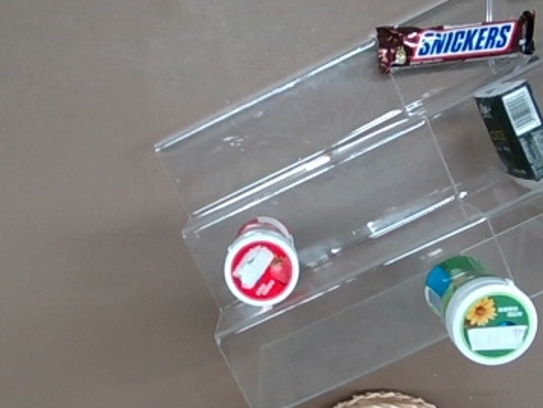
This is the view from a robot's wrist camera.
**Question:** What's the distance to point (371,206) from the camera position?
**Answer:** Depth: 583mm.

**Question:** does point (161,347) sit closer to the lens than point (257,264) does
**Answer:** no

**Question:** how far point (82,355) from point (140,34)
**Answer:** About 322mm, straight-line.

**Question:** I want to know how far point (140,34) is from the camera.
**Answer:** Around 561mm.

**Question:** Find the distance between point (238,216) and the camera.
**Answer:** About 571mm.

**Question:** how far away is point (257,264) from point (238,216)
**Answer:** Just about 169mm.

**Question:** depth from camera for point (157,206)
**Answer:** It's roughly 586mm from the lens.

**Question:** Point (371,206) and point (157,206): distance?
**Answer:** Best guess: 207mm.

